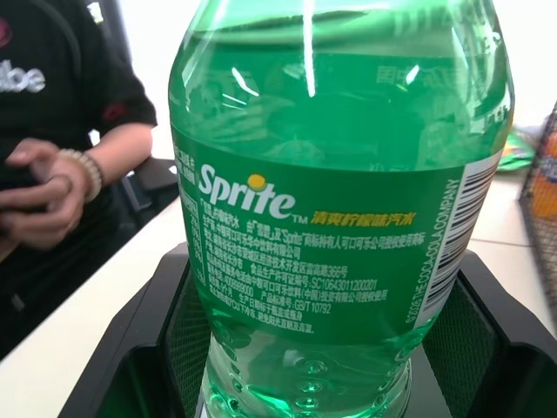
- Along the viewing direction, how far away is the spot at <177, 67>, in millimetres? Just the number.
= 63
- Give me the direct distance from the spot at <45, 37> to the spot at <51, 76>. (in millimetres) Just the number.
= 63
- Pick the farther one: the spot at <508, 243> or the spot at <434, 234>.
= spot at <508, 243>
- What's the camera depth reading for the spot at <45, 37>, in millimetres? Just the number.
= 585
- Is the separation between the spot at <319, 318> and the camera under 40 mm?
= nope
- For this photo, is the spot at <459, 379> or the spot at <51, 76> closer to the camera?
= spot at <459, 379>
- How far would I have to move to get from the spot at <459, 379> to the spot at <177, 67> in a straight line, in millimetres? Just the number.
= 82
